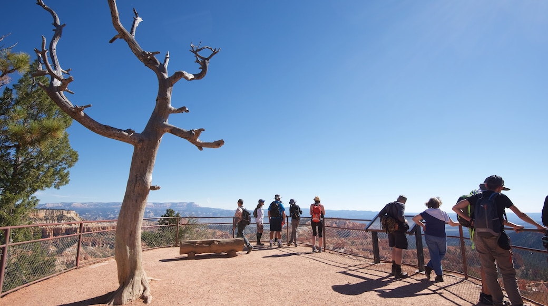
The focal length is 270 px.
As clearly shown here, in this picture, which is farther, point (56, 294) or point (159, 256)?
point (159, 256)

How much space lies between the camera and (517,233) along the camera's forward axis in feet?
14.3

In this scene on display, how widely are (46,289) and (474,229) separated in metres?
8.21

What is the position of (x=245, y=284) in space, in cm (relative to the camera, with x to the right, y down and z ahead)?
(-60, 275, 556)

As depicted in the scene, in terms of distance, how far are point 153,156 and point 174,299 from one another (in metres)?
2.58

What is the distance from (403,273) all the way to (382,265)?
100 centimetres

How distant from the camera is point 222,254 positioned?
8.88 m

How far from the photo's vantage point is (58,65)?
5047mm

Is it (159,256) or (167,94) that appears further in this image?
(159,256)

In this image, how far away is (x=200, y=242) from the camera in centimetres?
844

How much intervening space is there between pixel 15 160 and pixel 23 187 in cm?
109

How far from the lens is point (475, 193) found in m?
4.80

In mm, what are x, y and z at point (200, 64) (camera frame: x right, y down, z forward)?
(-1811, -2188, 6555)

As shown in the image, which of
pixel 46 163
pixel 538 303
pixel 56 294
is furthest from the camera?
pixel 46 163

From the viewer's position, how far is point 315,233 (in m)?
9.34

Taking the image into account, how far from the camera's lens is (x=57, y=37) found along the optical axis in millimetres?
5340

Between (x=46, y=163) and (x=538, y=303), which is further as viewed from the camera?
(x=46, y=163)

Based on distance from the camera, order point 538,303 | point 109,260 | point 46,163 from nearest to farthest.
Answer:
point 538,303 → point 109,260 → point 46,163

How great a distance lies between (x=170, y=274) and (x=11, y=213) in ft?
25.8

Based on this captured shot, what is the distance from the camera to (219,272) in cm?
655

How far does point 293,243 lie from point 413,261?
16.4 ft

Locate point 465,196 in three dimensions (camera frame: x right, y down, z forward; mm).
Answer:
(3582, 815, 4988)

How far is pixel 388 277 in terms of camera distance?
6.03 metres
